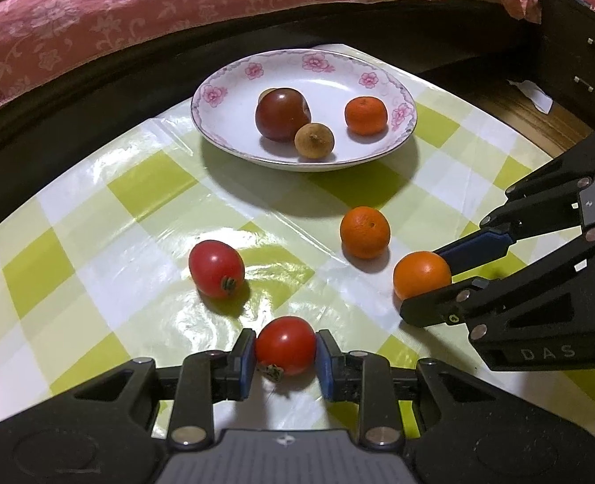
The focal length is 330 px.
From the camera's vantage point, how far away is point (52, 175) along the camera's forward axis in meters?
0.247

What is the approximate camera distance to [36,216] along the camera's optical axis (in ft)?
0.690

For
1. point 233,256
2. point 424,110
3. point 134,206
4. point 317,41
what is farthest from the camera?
point 317,41

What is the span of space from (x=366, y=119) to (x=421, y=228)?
0.098 metres

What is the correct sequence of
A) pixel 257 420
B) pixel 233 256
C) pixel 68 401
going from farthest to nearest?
pixel 233 256
pixel 257 420
pixel 68 401

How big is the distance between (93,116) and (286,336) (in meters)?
0.267

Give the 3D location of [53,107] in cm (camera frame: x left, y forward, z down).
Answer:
(21.9, 22.0, -12.6)

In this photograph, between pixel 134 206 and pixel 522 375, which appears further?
pixel 134 206

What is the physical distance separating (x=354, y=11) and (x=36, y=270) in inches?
18.75

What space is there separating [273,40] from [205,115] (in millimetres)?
161

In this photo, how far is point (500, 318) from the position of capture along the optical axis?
0.323 ft

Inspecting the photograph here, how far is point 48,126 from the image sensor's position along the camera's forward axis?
22.0 centimetres

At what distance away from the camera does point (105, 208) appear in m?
0.220

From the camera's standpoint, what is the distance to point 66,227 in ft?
0.679

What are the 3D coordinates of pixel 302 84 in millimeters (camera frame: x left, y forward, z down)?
(-6, 306, -159)

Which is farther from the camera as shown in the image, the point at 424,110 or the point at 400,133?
the point at 424,110

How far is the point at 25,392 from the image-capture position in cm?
13.2

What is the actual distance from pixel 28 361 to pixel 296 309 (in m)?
0.175

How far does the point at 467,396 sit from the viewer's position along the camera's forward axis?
0.076 meters

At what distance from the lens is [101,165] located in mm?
243

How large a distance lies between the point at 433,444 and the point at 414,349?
123 mm

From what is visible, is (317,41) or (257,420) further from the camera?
(317,41)

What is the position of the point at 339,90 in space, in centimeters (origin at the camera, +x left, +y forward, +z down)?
(-4.2, 30.0, -14.9)
